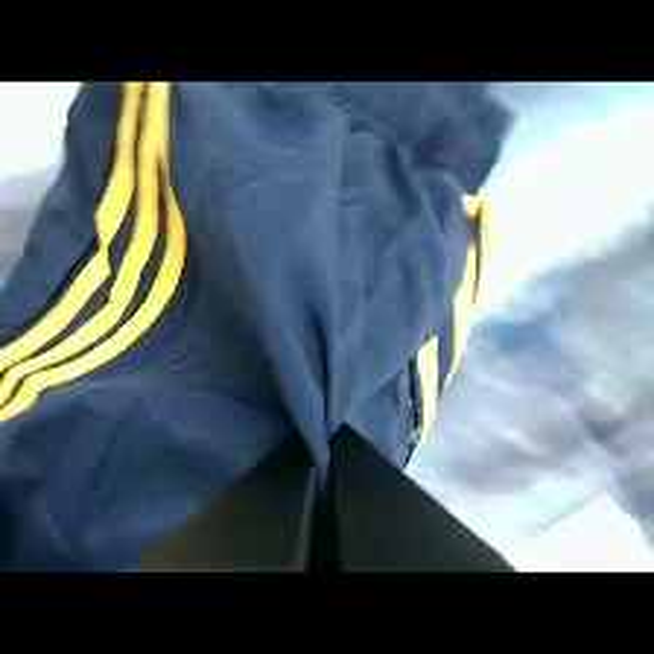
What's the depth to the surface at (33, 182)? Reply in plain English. From the lens, the surface at (33, 182) is about 30.1 cm away.
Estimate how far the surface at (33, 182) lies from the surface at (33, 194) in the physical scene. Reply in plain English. The surface at (33, 194) and the surface at (33, 182) sit about 0.5 cm from each other.
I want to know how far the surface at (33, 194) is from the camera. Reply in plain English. Measured from the camera, the surface at (33, 194) is 30.1 cm away.
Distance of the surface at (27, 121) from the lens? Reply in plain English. The camera's distance to the surface at (27, 121) comes out to 29.9 cm.
